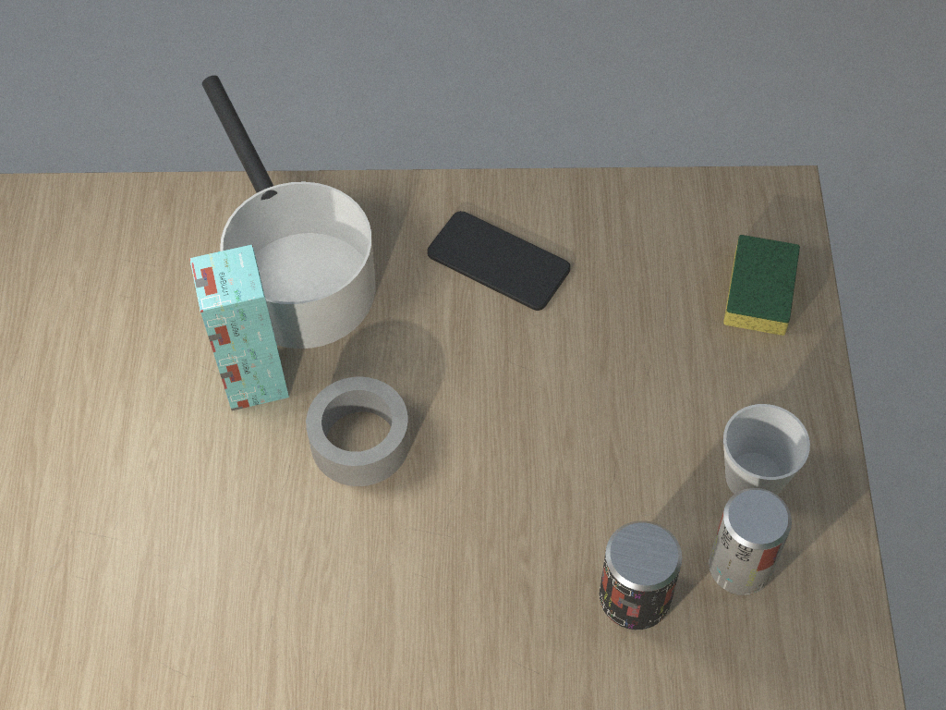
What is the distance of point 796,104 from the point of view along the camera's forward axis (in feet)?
8.84

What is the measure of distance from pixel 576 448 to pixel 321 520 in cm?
28.8

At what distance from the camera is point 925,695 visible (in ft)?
6.88

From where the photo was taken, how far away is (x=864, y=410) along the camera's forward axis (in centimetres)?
234.9

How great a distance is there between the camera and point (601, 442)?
5.205 feet

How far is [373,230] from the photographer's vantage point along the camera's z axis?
5.720ft

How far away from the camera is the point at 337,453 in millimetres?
1529

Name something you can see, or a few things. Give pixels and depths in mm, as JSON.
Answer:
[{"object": "sponge", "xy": [762, 285], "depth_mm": 1654}, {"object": "cup", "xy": [763, 448], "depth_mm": 1564}]

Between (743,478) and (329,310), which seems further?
(329,310)

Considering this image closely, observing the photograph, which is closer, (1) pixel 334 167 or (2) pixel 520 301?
(2) pixel 520 301

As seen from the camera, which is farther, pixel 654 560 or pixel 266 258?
pixel 266 258

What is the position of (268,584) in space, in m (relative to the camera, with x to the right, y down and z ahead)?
(-0.213, 0.239, 1.503)

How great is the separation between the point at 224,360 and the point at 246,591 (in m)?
0.24

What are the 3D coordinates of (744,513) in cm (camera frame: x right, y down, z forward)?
(26.4, 15.4, 140.5)

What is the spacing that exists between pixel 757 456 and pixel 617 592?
0.26m

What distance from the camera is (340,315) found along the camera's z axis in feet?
5.33

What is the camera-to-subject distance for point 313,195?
1677mm

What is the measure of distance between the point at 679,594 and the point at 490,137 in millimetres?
1353
